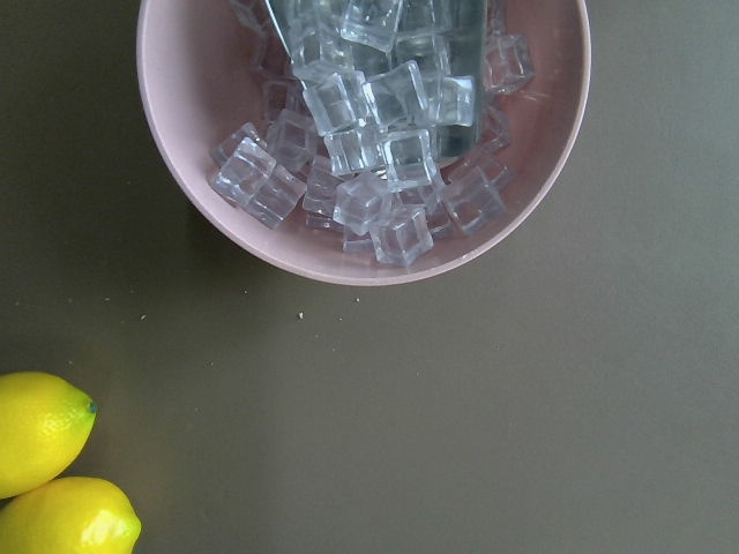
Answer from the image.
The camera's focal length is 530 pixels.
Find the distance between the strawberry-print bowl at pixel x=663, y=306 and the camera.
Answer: Can't see any strawberry-print bowl
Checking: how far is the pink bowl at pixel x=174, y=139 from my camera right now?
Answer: Approximately 24.4 cm
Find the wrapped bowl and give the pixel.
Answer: Not visible
